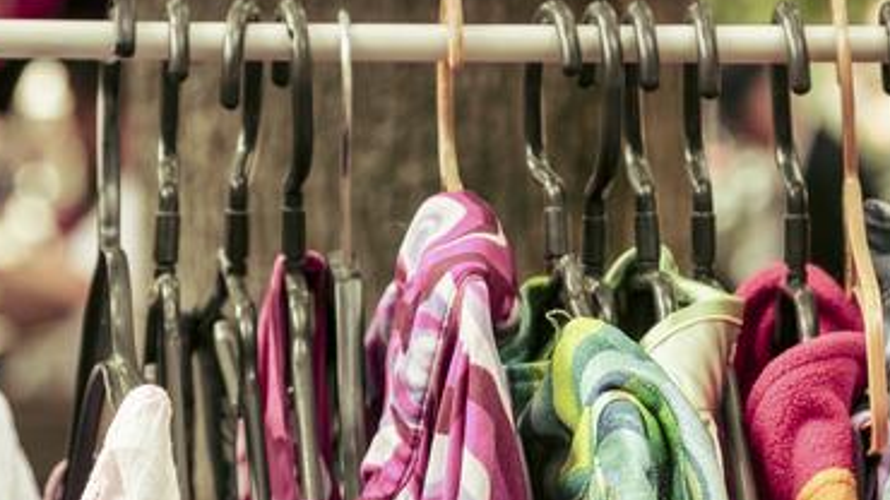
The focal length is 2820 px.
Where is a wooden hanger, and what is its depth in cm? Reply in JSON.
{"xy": [859, 241], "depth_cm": 90.9}
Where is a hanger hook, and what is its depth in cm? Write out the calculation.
Position in the image: (792, 159)
Edge pixels: (785, 1), (802, 337)
Size in the image = √((802 − 785)² + (337 − 1)²) = 336 px
True size ≈ 11.0 cm
Distance from the camera = focal length × true size ÷ size in the image = 2820 × 11.0 ÷ 336 = 92.3 cm
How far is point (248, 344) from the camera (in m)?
0.913
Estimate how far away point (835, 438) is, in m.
0.861
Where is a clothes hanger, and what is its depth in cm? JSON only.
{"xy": [251, 417], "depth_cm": 90.4}
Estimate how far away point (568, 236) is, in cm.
93.6
